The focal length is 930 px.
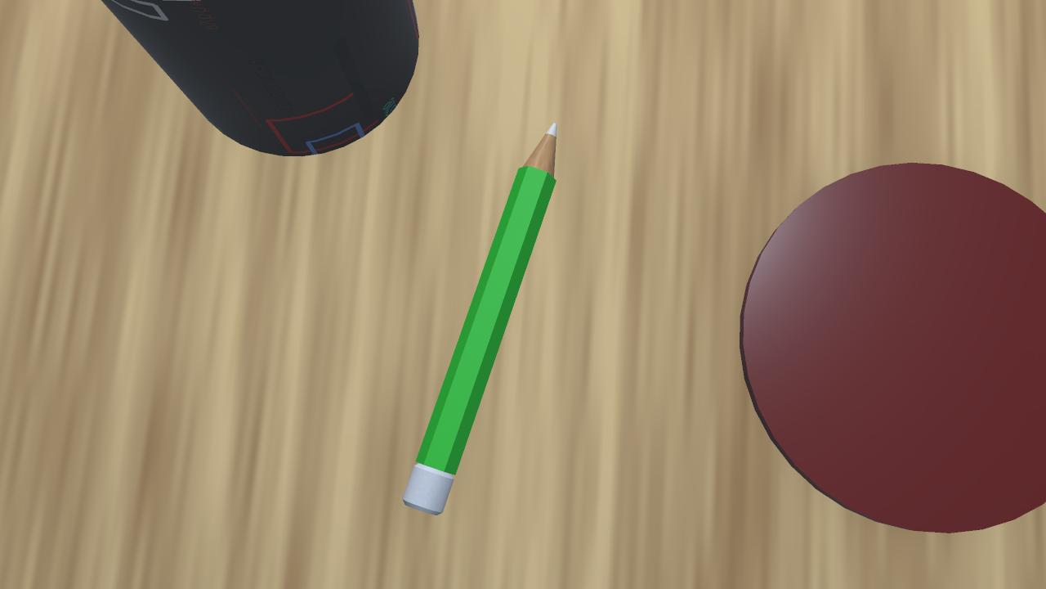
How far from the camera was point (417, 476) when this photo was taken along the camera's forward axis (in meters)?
0.21

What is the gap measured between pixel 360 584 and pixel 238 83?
116 millimetres

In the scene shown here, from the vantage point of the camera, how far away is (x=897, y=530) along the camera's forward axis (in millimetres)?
220

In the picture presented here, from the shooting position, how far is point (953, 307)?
0.741 ft

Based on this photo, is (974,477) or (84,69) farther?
(84,69)

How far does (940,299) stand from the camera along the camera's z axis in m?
0.23

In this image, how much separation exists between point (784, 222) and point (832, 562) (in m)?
0.08

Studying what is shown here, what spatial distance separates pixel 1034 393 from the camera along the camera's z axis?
0.728 feet

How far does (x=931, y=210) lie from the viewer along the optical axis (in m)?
0.23

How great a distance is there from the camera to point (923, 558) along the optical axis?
219 millimetres

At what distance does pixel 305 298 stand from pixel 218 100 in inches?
2.13

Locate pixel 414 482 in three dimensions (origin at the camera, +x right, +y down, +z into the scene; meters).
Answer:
(-0.025, 0.043, 0.213)

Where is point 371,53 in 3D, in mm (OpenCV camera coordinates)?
(-33, -52, 200)

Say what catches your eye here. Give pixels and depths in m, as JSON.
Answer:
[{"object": "coaster", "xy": [906, 346], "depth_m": 0.224}]

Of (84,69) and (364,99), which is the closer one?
(364,99)

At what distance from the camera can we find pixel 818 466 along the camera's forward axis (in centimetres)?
21.9

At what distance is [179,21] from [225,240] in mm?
80
